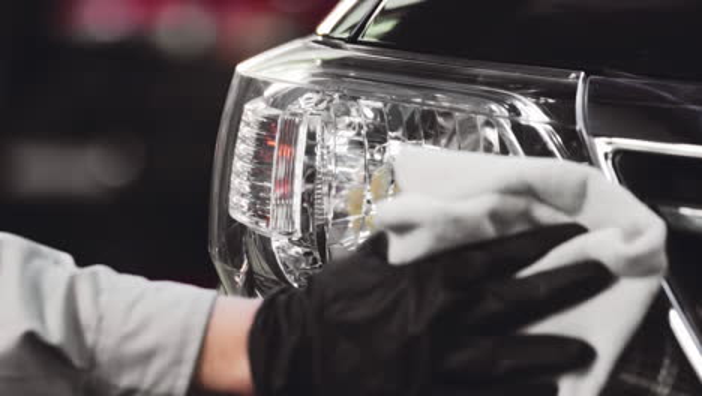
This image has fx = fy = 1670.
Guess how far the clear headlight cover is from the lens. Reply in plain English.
The distance between the lens and the clear headlight cover is 1.54 m.
